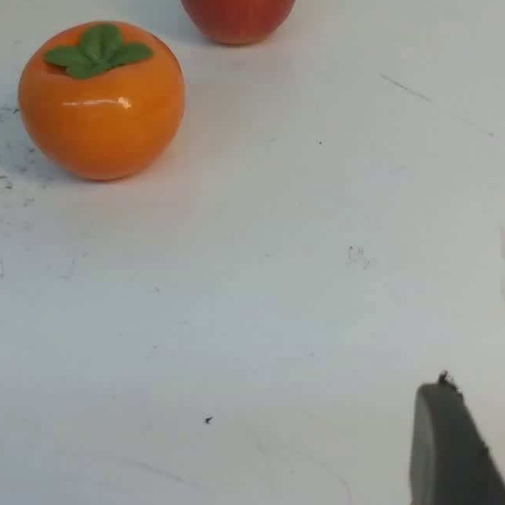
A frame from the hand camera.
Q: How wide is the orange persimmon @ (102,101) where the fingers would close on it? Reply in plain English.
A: About 8 cm, judging by the image.
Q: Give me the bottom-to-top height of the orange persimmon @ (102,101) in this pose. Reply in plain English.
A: Its top is 6 cm up.
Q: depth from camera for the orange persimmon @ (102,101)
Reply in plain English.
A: Close to 33 cm.
